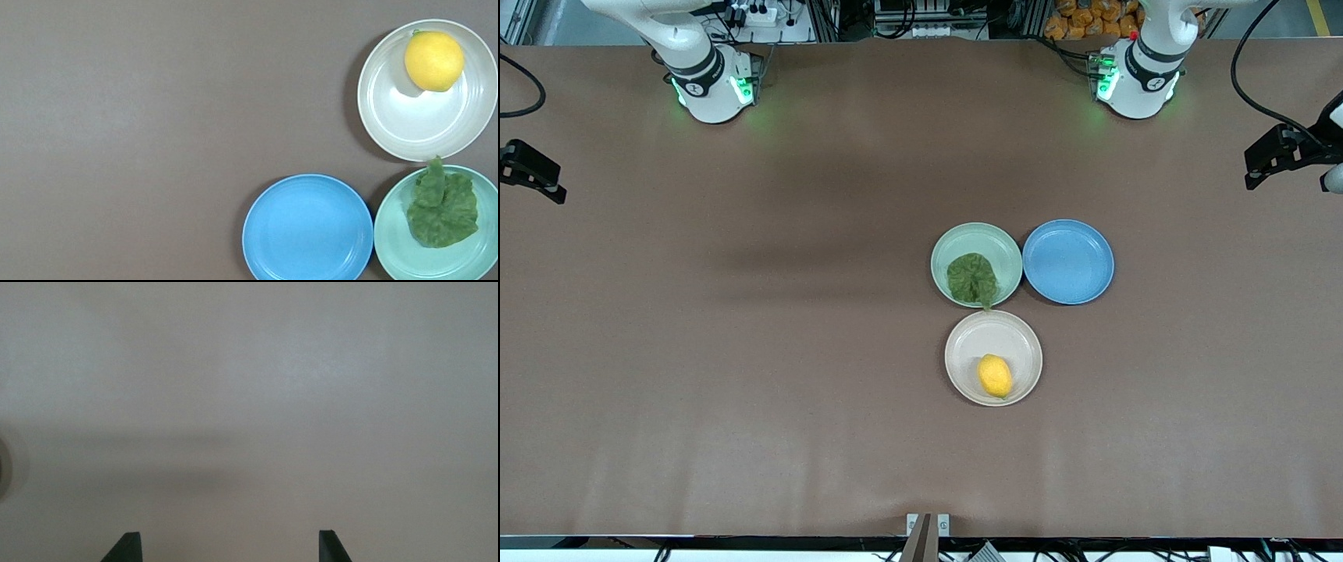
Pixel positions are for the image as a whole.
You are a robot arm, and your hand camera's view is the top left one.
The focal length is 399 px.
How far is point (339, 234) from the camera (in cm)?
61.4
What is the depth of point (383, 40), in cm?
55.3
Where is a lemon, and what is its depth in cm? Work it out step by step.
Location: (433, 60)
Edge pixels: (432, 90), (436, 31)
Apparent span = √((436 - 432)² + (90 - 31)²) = 59 px
Real span ≈ 7.9 cm
Distance = focal length × real span / apparent span = 399 × 7.9 / 59 = 53.4 cm
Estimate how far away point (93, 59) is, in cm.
59.2
